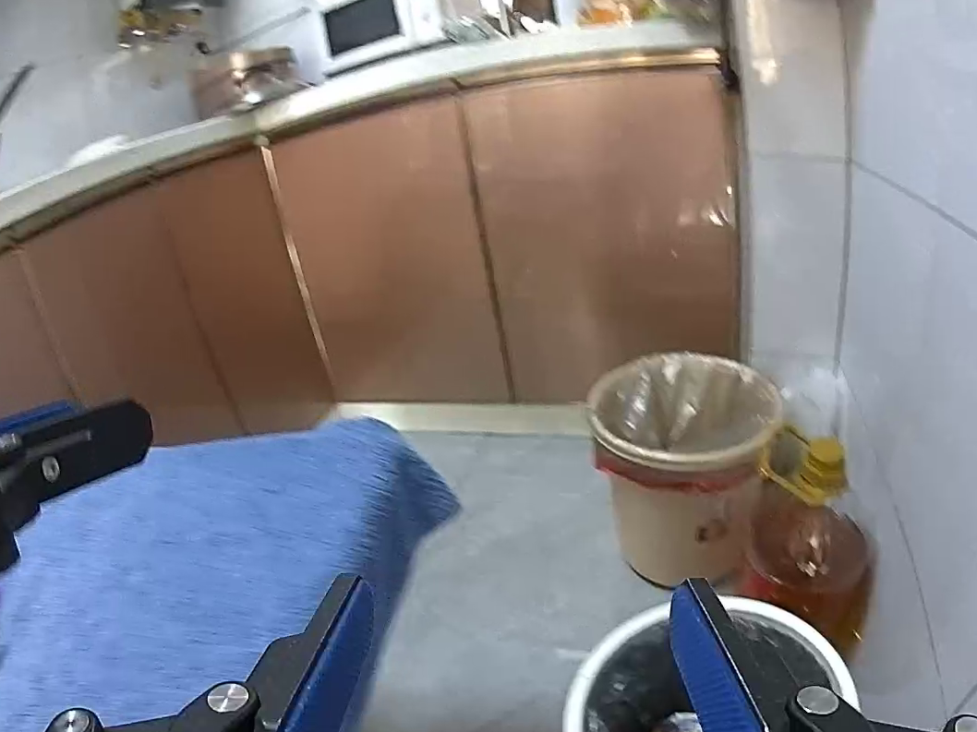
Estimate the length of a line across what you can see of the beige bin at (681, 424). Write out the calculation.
Physical size: about 35.0 cm
Opposite edges: (675, 353), (713, 580)
Size in the image = sqrt((713 - 675)^2 + (580 - 353)^2) = 230 px
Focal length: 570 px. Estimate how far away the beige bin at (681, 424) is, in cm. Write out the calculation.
Distance from the camera = focal length * physical size / size in the image = 570 * 35.0 / 230 = 86.7 cm
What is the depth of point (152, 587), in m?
0.33
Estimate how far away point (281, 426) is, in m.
1.14
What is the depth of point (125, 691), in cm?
25.1
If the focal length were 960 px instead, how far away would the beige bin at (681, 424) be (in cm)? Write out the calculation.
Distance from the camera = focal length * physical size / size in the image = 960 * 35.0 / 230 = 146.1 cm
